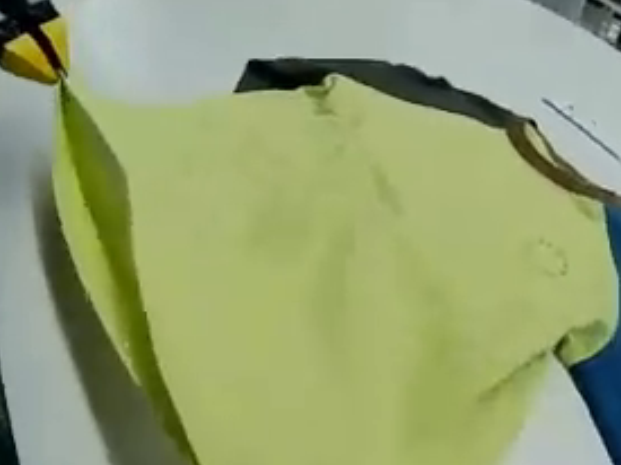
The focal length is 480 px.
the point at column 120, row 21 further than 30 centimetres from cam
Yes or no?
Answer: Yes.
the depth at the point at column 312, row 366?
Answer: About 21.3 centimetres.
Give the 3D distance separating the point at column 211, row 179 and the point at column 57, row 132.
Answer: About 10.8 centimetres.
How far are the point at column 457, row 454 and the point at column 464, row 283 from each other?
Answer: About 10.7 centimetres.
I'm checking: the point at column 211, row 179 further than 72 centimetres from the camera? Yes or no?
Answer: No.
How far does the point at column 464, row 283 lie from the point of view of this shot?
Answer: About 26.5 centimetres.
